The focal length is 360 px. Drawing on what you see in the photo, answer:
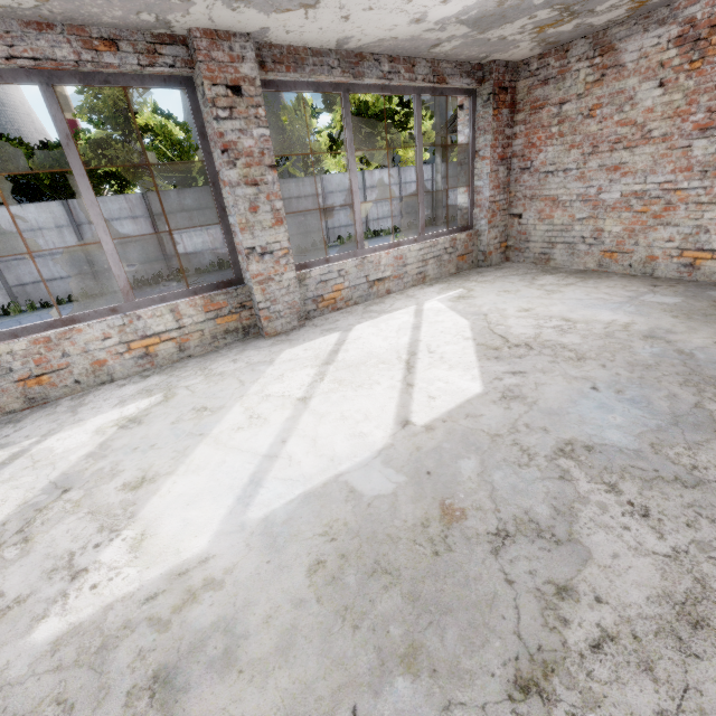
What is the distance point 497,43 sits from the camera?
4844 mm

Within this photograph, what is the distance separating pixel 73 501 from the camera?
93.7 inches

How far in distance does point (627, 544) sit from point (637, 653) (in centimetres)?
49

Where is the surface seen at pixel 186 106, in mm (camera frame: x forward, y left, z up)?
(77188, 37026, 54152)

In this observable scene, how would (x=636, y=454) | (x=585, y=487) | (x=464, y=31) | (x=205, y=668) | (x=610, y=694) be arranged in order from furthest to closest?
1. (x=464, y=31)
2. (x=636, y=454)
3. (x=585, y=487)
4. (x=205, y=668)
5. (x=610, y=694)

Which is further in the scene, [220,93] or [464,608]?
[220,93]

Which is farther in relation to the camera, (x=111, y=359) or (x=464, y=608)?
(x=111, y=359)

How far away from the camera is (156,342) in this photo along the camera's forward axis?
4.18 meters

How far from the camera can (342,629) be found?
1.50 meters

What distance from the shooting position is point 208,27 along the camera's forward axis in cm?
344

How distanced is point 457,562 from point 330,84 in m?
5.34

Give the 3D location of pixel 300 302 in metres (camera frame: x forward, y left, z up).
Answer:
(4.86, 0.78, 0.75)

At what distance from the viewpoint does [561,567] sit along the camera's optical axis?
163 cm

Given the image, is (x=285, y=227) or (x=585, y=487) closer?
(x=585, y=487)

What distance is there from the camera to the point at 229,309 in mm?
4551

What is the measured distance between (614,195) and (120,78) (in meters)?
6.39

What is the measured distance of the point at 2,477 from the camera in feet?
8.88

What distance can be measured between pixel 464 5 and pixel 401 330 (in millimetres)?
3394

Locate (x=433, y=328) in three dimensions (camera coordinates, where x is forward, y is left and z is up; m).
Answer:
(4.41, -0.93, 0.37)

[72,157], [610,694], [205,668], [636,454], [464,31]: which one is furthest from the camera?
[464,31]

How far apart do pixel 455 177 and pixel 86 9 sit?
86.1 feet

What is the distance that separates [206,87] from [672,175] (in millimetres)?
5804

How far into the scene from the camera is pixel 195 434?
9.60ft
